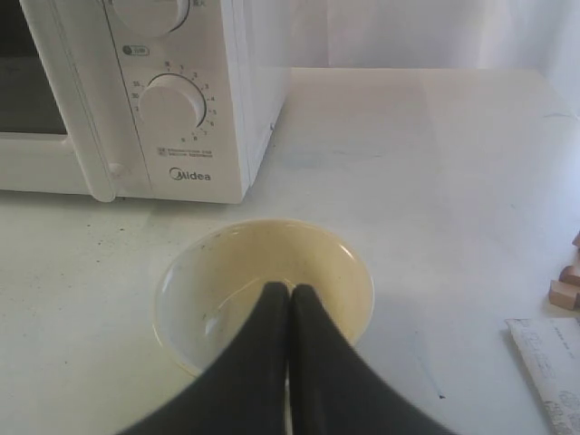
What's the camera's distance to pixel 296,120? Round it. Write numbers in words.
twenty-two inches

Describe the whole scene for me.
A pale yellow bowl sits on a white tabletop, with the dark shape of a gripper in front of it. Behind it on the left is part of a white Midea appliance with two round dials. At the right edge are a brown object and a light grey, speckled flat item, both partly cut off.

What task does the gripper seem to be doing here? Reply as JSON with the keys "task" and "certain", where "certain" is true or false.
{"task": "reaching toward or handling the pale yellow bowl on the table", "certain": false}

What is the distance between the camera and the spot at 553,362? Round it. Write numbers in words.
eleven inches

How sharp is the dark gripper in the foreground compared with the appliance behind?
The gripper looks blurry, while the appliance is sharper.

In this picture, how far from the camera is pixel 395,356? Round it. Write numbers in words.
eleven inches

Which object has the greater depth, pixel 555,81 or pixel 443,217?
pixel 555,81

